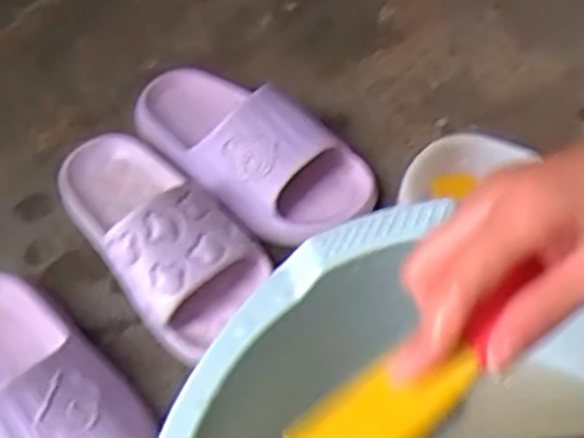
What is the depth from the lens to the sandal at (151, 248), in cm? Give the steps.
Edge pixels: (69, 154), (232, 316)
Actual span across the view ≈ 18.7 cm
Span in pixels = √((232 - 69)² + (316 - 154)²) = 230 px
Focal length ≈ 720 px
Distance from the camera = focal length · actual span / span in pixels = 720 · 18.7 / 230 = 58.5 cm
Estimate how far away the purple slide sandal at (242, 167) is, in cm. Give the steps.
Edge pixels: (165, 72), (342, 222)
Actual span across the view ≈ 20.6 cm
Span in pixels = √((342 - 165)² + (222 - 72)²) = 232 px
Distance from the camera = focal length · actual span / span in pixels = 720 · 20.6 / 232 = 63.9 cm
